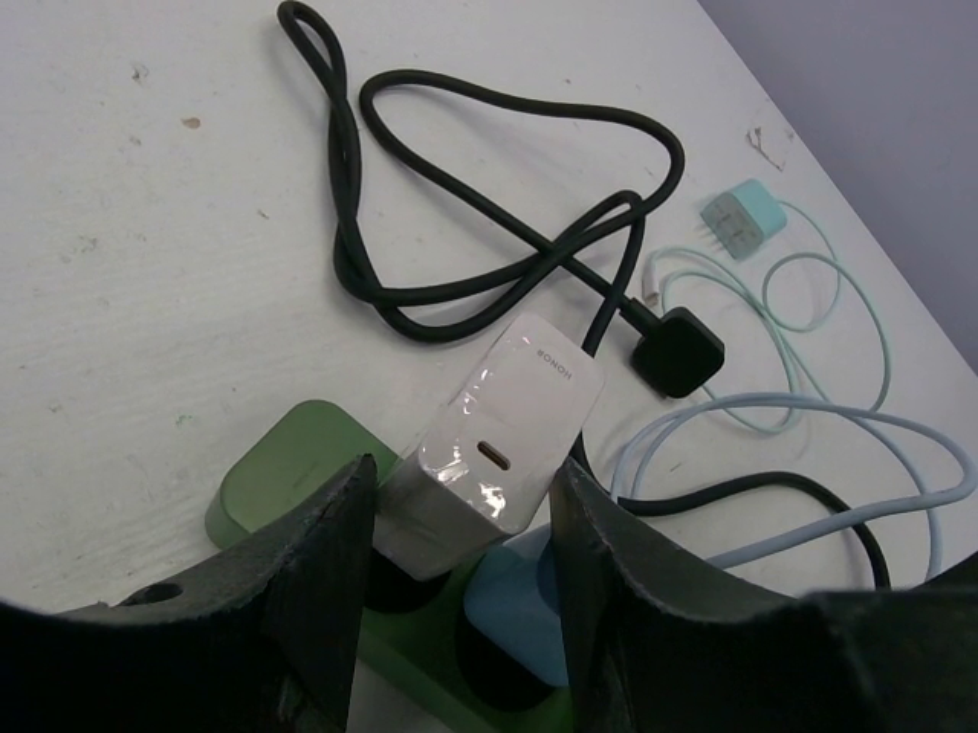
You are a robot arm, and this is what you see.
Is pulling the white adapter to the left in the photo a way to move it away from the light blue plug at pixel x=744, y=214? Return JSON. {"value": "yes"}
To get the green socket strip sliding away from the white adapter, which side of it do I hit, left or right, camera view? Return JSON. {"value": "right"}
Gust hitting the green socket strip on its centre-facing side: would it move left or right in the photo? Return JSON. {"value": "left"}
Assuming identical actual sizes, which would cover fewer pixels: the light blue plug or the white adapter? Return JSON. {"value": "the light blue plug"}
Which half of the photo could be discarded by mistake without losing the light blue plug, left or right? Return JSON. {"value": "left"}
